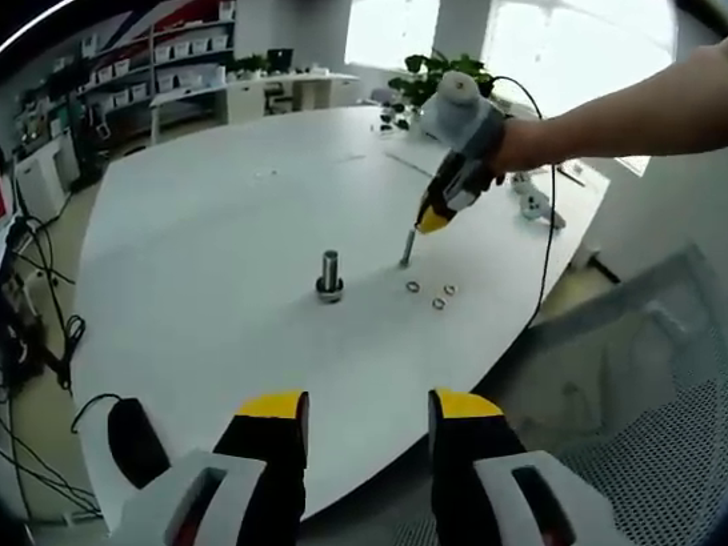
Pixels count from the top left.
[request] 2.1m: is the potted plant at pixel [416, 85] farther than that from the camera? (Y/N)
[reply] N
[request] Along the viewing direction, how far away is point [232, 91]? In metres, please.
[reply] Close to 2.29m.
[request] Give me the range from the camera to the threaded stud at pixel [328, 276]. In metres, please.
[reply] I'd estimate 0.34m.
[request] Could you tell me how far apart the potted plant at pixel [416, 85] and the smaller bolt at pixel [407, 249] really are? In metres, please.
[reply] Around 0.78m, point to point.
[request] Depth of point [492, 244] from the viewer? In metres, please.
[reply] Close to 0.49m.
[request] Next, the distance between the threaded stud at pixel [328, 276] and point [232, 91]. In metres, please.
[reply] Somewhere around 3.06m.
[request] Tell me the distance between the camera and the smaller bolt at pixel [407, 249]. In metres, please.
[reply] It's roughly 0.40m from the lens.
